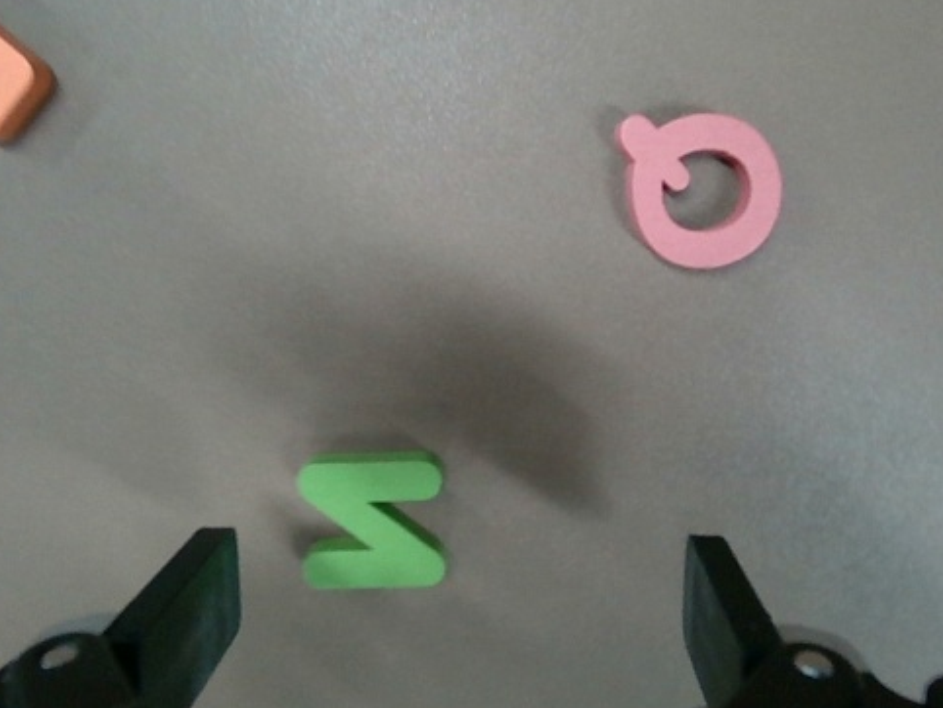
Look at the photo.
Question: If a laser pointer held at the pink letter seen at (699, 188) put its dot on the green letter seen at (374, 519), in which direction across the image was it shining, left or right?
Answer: left

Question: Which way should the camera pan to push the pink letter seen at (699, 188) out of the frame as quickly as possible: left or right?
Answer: left

